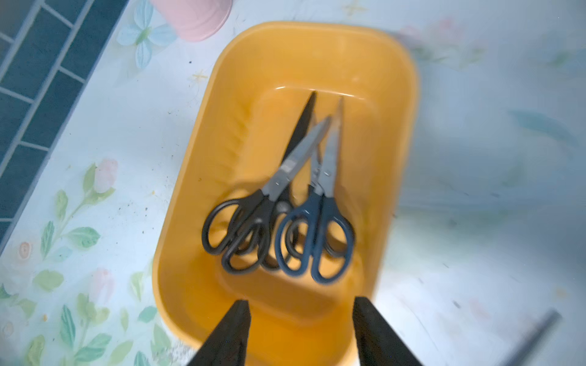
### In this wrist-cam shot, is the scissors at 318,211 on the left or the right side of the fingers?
Right

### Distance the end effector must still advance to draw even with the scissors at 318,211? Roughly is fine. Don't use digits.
Ten centimetres

